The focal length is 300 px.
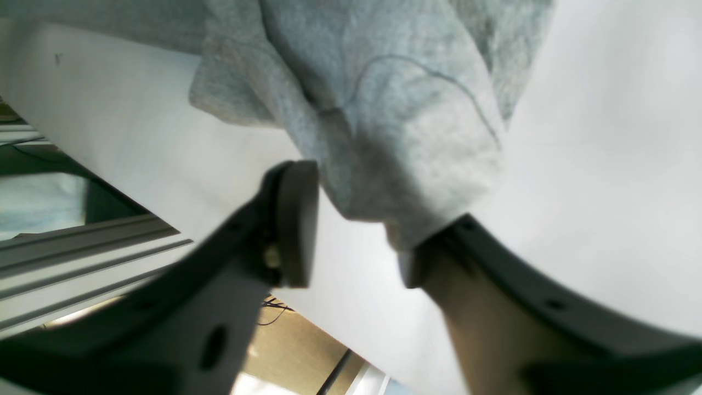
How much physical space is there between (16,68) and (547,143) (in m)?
0.550

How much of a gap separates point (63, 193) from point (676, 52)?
117.2cm

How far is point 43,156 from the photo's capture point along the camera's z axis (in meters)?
0.823

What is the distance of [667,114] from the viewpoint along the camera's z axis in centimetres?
12.8

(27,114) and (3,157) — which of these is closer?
(27,114)

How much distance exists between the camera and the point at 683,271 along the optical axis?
134mm

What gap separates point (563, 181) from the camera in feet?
0.485

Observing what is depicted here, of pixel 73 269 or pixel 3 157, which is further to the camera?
pixel 3 157

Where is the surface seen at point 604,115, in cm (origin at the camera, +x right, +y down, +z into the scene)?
(11.7, -3.8, 13.7)

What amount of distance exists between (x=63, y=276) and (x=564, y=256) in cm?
38.0

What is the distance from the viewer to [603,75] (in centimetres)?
13.5

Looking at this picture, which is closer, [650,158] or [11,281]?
[650,158]

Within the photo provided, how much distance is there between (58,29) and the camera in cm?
30.2

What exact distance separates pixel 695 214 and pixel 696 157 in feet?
0.083

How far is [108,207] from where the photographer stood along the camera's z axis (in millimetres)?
752

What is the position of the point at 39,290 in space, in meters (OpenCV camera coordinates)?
(-0.262, 0.078, 0.248)

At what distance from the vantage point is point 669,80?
0.414 feet

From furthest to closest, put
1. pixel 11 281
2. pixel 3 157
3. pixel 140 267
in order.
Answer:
1. pixel 3 157
2. pixel 140 267
3. pixel 11 281

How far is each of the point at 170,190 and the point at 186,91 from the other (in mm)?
87

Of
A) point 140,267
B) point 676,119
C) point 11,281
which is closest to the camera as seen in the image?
point 676,119

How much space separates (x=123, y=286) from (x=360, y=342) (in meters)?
0.267

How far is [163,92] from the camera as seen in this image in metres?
0.251

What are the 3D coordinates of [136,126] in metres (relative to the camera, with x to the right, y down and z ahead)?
(-0.195, -0.065, 0.271)
